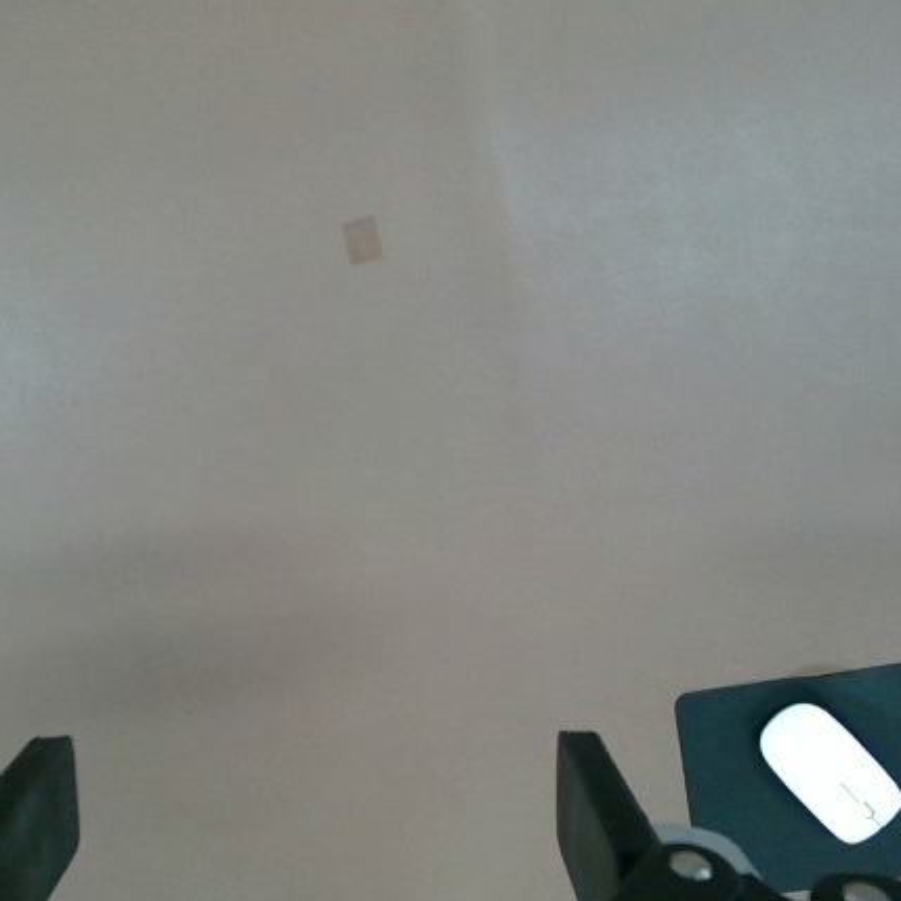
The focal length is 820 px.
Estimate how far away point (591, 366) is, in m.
0.567
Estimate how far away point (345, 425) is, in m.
0.579
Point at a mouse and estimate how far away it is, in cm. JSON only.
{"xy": [828, 776], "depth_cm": 56.3}
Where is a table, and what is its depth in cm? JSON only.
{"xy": [307, 834], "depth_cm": 61.0}
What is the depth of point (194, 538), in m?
0.592
